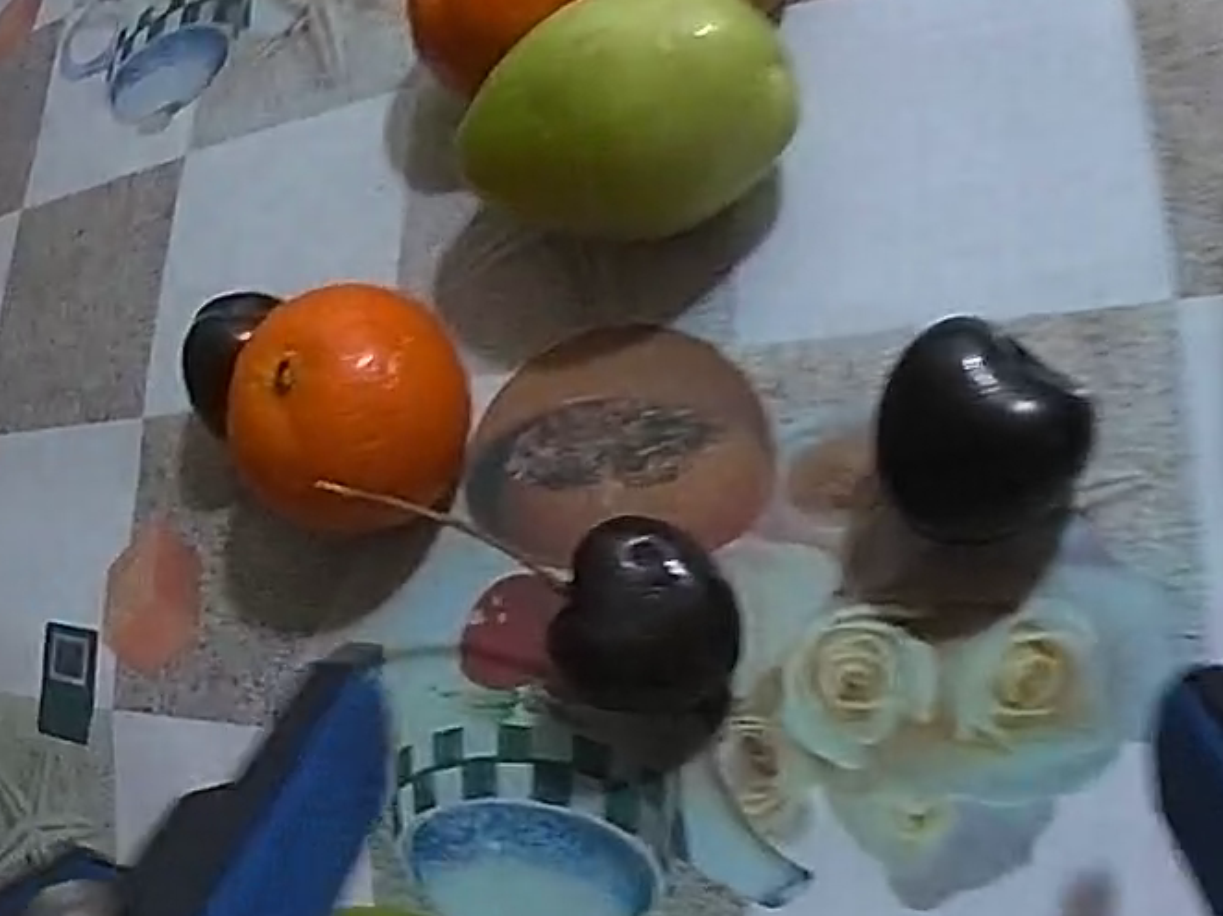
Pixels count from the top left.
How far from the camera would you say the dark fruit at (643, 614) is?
That's 14.9 cm.
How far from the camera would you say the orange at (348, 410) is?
That's 16.0 cm.
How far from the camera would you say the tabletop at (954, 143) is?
That's 17.5 cm.
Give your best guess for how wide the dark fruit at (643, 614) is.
About 2.6 cm.
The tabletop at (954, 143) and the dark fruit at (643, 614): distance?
Somewhere around 8.7 cm.
